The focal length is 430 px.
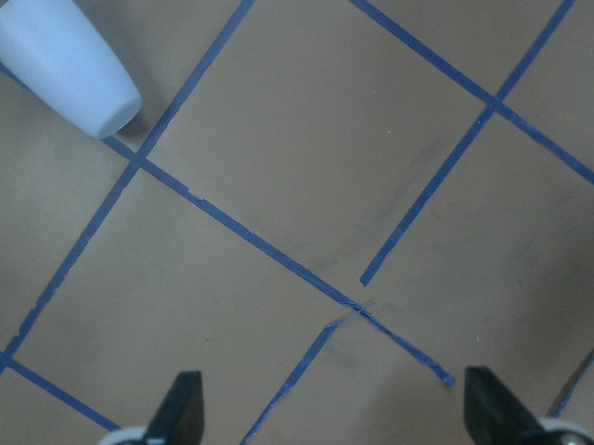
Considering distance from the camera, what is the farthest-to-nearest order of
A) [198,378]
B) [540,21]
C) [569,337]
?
1. [569,337]
2. [540,21]
3. [198,378]

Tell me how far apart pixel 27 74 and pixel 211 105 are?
14.9cm

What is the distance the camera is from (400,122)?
1.355 feet

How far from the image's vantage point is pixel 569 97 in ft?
1.352

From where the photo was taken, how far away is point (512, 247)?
0.426 metres

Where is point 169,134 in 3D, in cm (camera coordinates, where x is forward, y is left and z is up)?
(41.1, 12.3, 8.4)

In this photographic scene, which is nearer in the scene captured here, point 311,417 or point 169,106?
point 169,106

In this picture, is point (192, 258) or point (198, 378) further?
point (192, 258)

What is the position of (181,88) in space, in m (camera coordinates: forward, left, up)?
(0.407, 0.111, 0.127)

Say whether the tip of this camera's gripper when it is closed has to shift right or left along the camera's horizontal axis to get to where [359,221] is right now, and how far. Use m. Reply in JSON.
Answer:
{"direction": "right", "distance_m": 0.047}

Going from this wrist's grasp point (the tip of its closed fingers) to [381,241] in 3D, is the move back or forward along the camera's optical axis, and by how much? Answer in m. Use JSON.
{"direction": "forward", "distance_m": 0.264}

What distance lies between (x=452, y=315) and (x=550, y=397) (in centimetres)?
13.7

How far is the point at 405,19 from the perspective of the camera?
40.4cm

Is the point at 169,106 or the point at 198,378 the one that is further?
the point at 169,106

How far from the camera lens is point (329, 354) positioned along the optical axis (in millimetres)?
434

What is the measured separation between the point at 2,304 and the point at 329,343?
327mm

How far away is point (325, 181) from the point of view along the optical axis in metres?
0.417

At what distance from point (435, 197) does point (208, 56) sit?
0.837 feet

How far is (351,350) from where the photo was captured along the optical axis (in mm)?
434

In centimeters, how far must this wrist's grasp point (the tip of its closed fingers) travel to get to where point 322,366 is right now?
28.8

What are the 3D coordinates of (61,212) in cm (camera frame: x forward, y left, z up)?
(41.7, 22.9, 0.9)

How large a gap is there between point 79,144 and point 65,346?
0.658 ft

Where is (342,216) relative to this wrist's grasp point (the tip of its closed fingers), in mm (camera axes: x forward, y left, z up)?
(261, -31, 64)

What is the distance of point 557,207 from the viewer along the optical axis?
42.3 centimetres

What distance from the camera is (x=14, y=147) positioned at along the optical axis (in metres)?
0.410

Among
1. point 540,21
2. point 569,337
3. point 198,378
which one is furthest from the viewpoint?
point 569,337

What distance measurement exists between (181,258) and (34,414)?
220mm
